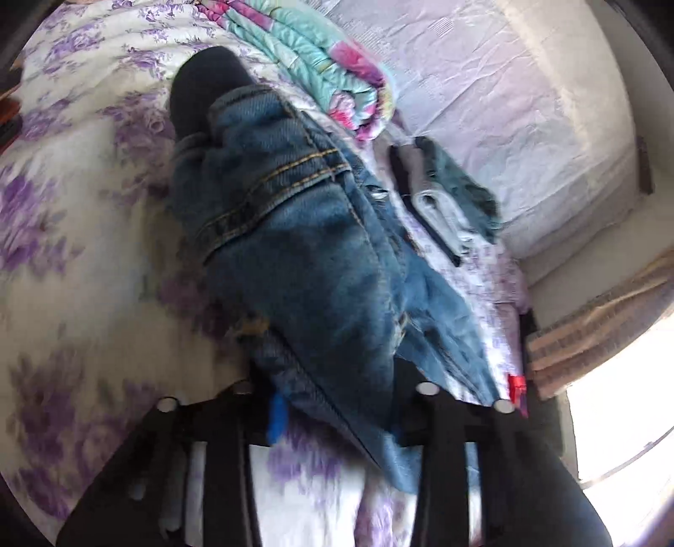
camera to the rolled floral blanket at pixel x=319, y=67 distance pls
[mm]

296

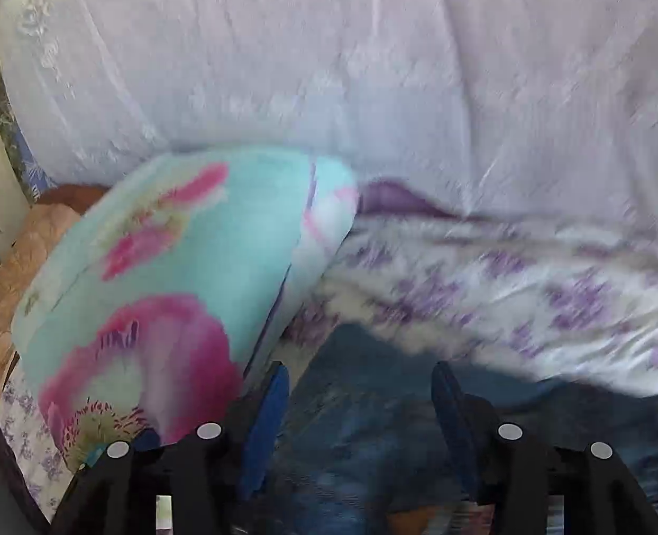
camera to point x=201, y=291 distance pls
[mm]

272

